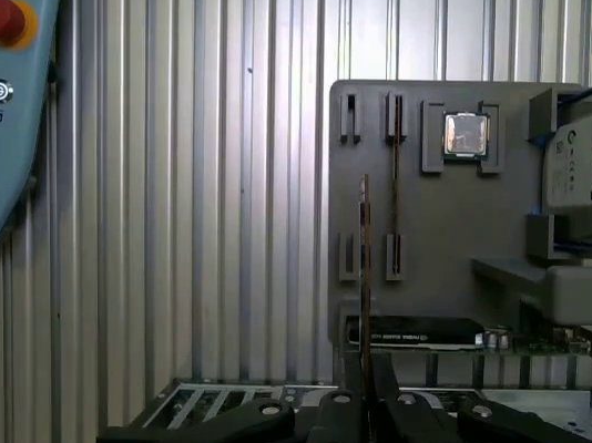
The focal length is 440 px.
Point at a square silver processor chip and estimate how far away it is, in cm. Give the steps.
Location: (463, 127)
Edge pixels: (466, 113), (466, 158)
Size in the image = 158 - 113 = 45 px
Actual size ≈ 3.5 cm
Depth = focal length · actual size / size in the image = 440 · 3.5 / 45 = 34.2 cm
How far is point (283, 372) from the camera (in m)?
0.364
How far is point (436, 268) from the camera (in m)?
0.354
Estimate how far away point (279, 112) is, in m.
0.356
